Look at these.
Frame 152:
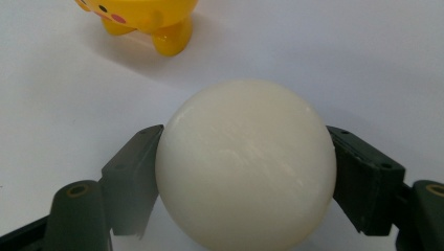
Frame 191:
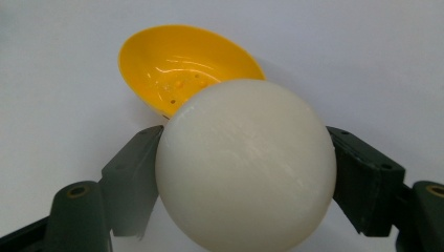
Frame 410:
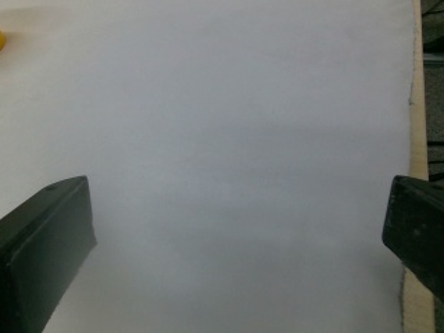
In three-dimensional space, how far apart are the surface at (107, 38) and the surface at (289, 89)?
about 0.165m

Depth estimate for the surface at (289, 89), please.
about 0.174m

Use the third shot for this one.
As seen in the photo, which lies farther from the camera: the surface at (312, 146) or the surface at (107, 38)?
the surface at (107, 38)

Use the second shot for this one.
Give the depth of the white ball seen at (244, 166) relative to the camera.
about 0.070m

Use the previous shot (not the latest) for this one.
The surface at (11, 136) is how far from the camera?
about 0.231m

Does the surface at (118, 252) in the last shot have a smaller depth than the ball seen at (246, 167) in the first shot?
no

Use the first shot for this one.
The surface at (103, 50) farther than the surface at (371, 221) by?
about 0.138m

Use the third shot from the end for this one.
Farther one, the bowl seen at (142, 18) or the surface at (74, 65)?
the surface at (74, 65)

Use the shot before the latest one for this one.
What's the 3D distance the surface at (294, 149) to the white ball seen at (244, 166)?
about 0.017m

